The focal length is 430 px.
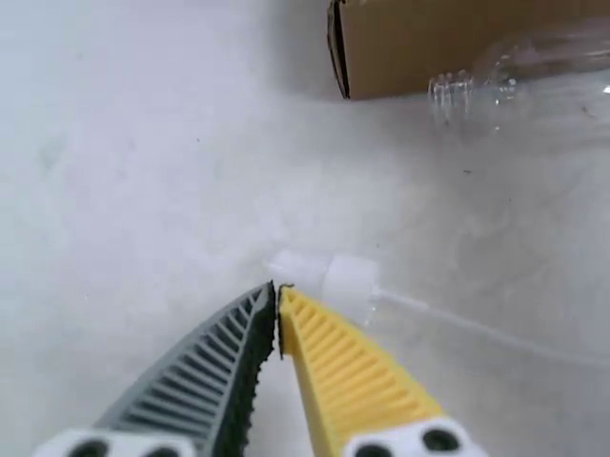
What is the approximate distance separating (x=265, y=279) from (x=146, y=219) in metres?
0.064

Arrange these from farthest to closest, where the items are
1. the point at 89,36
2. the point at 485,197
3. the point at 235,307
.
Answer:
the point at 89,36, the point at 485,197, the point at 235,307

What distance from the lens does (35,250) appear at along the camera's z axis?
0.640 feet

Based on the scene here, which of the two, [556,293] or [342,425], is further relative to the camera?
[556,293]

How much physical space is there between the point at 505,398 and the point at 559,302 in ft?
0.126

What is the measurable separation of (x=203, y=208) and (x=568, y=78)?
16.6cm

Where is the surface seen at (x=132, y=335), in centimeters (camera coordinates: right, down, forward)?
(-6.8, 4.1, 16.9)

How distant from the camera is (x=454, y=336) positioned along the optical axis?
0.149m

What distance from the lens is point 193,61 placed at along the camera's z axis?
232mm

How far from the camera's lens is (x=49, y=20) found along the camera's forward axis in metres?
0.272

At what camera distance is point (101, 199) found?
0.201 meters

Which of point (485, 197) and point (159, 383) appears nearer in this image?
point (159, 383)

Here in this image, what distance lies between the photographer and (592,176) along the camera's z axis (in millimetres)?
165

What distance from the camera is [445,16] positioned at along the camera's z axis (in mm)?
161

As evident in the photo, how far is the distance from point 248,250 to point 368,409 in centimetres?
10.1

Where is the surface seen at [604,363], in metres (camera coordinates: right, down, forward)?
(0.096, 0.043, 0.137)

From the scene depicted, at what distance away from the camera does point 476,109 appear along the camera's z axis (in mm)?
187
